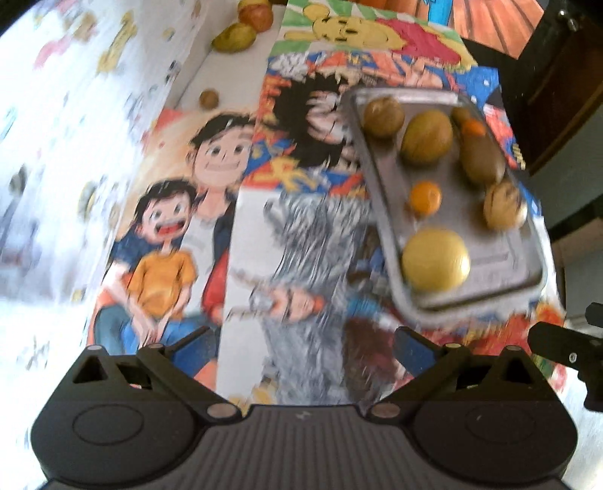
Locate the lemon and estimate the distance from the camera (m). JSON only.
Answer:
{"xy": [435, 259], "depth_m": 0.200}

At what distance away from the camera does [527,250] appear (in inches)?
9.61

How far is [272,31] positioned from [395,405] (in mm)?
555

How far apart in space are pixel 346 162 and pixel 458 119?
175 mm

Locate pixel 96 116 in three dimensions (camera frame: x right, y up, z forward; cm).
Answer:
(-16.6, 11.6, 15.4)

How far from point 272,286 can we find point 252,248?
0.127ft

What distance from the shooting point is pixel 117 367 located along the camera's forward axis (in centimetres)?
6.9

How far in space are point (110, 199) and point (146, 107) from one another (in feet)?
0.359

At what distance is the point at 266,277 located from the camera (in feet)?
0.797

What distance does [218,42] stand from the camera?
1.087 ft

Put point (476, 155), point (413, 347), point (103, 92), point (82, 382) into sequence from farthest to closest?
point (476, 155) → point (103, 92) → point (413, 347) → point (82, 382)

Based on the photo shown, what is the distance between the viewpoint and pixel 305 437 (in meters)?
0.051

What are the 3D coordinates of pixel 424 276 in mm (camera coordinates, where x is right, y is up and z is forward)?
(97, -12, 208)

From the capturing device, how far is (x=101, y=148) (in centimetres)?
17.2

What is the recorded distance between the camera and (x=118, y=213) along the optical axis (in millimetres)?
223

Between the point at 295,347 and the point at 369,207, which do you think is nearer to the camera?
the point at 295,347

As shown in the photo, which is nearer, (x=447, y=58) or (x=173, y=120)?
(x=173, y=120)

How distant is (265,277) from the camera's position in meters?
0.243
